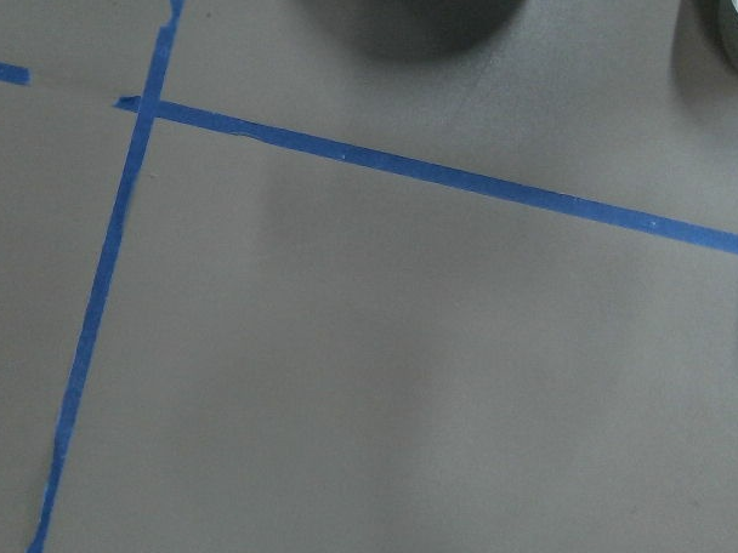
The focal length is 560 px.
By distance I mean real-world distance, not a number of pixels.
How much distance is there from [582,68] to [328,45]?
137mm

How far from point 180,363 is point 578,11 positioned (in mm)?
288

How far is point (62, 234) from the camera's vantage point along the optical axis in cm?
31.6

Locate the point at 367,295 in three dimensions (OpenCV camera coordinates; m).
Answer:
(-0.001, 0.010, 0.305)

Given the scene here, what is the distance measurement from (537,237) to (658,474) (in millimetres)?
141

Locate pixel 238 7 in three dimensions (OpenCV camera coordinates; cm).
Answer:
(-7.2, -14.9, 31.0)

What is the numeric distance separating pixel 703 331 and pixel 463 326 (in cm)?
12.6

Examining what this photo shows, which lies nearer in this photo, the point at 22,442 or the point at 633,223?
the point at 633,223

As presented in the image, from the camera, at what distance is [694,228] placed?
29.4 centimetres

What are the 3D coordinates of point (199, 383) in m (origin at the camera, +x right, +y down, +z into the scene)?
(-0.093, 0.059, 0.311)

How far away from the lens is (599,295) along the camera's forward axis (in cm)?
29.7

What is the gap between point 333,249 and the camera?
30.6 cm

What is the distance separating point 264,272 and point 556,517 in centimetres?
20.4

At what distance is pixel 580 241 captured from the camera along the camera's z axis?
0.976 ft

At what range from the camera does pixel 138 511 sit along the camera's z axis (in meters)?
0.312

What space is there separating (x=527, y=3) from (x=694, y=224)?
0.148m

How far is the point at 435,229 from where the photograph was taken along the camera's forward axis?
0.303 m

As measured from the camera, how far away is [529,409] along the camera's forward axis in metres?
0.299

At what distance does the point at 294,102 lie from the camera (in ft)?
1.010
